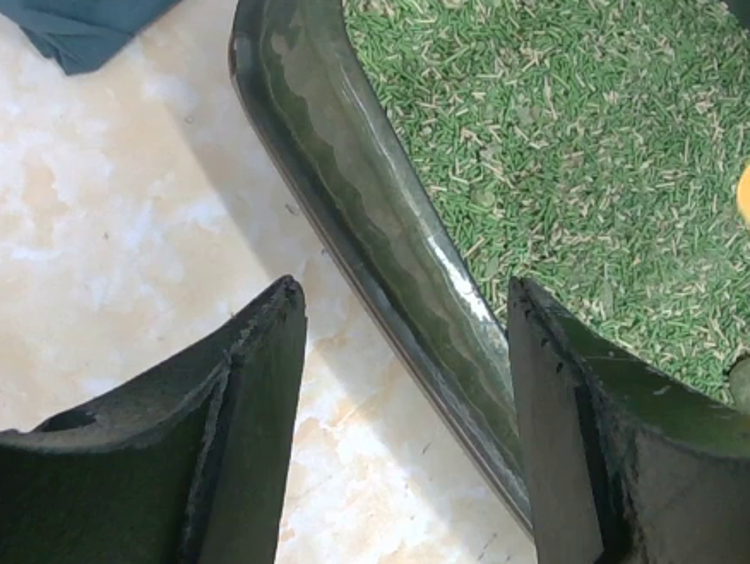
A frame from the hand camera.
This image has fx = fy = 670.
- Would the green litter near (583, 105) mostly fit inside a crop of the image's right half?
= yes
- In an image editor, if I drag the gripper horizontally until it overlaps the green litter, which direction, left or right, do I drag?
= right
